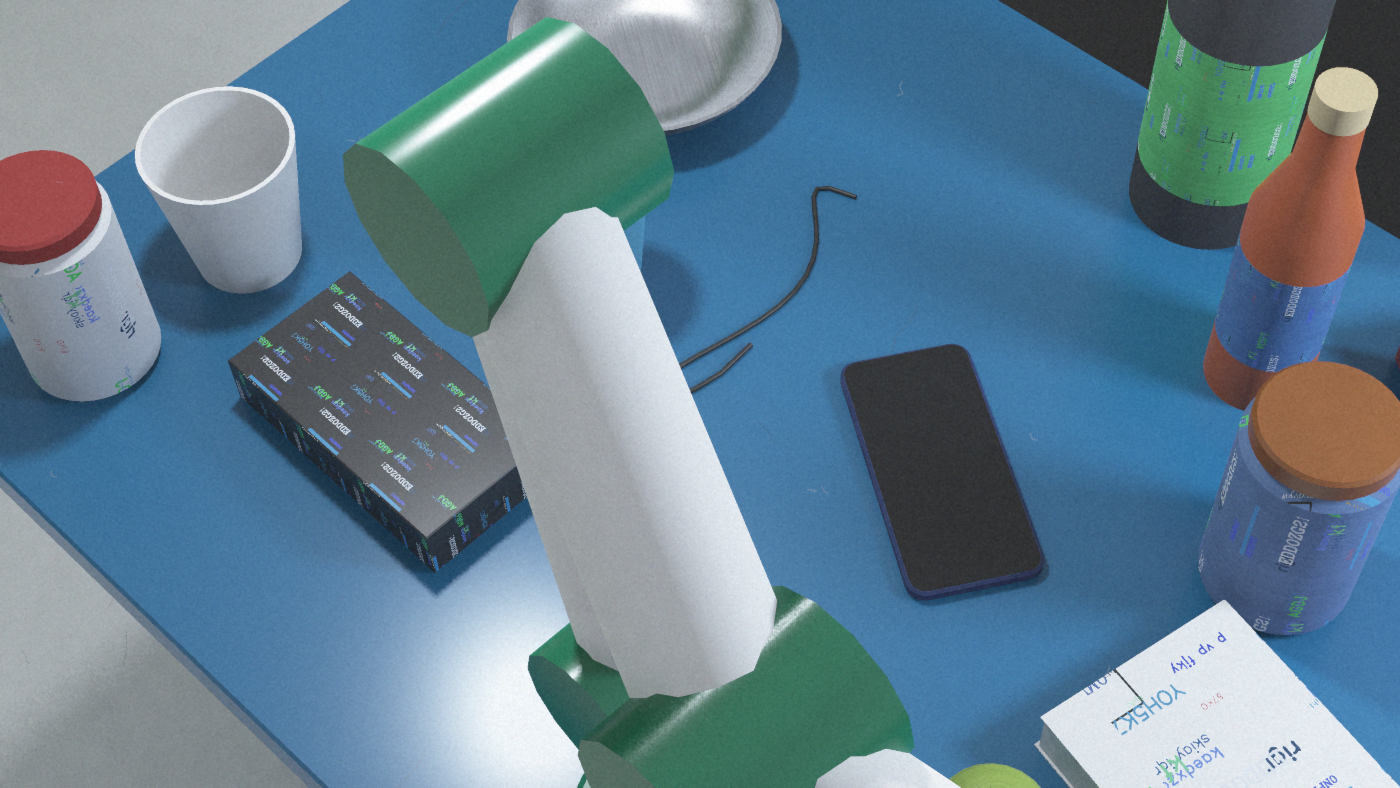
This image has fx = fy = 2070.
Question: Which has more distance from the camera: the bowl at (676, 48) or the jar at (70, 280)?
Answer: The farther one is the bowl.

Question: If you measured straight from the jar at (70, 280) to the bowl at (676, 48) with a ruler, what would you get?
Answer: Roughly 43.4 centimetres in a straight line.

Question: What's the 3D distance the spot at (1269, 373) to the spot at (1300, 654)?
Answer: About 15.9 centimetres.

